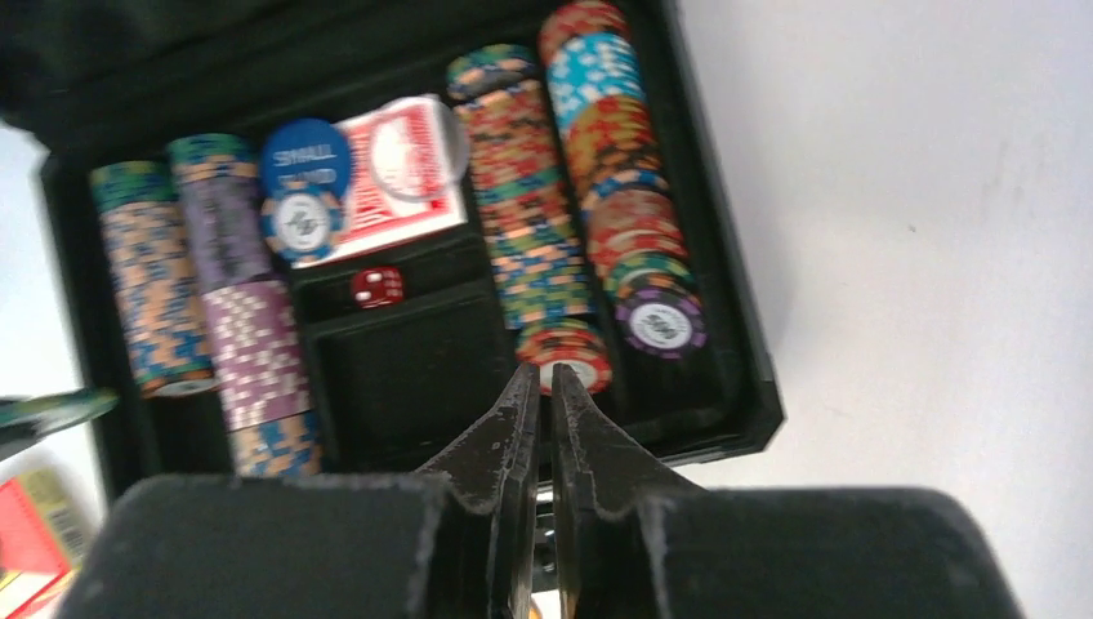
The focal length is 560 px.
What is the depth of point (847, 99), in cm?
25.8
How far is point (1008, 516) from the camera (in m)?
0.249
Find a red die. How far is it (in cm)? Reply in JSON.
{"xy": [377, 283], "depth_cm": 27.3}
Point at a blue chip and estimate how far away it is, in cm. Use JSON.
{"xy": [306, 154], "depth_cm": 26.9}
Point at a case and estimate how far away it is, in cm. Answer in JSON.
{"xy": [130, 74], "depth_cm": 26.5}
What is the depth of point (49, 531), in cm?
31.2
